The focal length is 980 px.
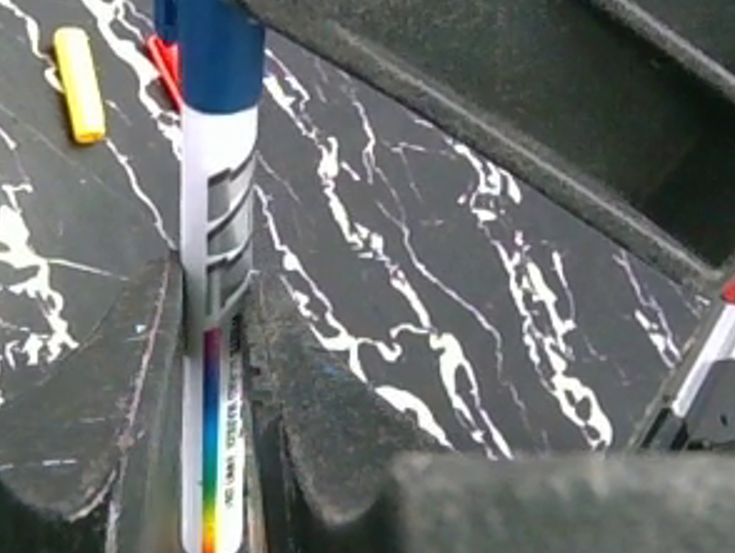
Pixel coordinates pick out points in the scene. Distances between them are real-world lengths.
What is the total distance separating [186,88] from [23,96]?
0.786 feet

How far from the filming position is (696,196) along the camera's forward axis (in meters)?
0.141

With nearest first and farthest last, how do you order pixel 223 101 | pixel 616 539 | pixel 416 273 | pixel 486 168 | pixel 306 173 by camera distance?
pixel 616 539 → pixel 223 101 → pixel 306 173 → pixel 416 273 → pixel 486 168

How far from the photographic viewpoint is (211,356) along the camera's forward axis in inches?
5.74

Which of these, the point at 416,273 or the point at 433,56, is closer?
the point at 433,56

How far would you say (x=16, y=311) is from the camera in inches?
12.10

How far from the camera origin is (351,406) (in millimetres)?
94

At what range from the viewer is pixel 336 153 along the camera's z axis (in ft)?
1.440

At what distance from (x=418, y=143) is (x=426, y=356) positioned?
108 millimetres

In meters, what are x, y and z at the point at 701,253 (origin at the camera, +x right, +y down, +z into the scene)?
(0.044, -0.003, 0.140)

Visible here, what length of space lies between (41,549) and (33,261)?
0.288 m

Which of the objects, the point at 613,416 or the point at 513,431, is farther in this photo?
the point at 613,416

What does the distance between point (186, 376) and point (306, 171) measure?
27.9cm

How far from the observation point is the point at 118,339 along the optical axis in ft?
0.359

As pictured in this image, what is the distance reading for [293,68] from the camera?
0.436 metres

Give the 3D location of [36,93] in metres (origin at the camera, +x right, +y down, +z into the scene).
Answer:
(-0.119, -0.065, 0.337)

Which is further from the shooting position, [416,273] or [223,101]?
[416,273]

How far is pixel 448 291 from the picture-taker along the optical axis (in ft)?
1.513

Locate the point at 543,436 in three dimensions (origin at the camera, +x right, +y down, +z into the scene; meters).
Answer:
(0.079, 0.072, 0.474)

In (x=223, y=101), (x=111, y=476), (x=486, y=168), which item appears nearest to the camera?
(x=111, y=476)

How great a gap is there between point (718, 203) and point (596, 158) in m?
0.017

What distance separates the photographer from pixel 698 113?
0.140 meters
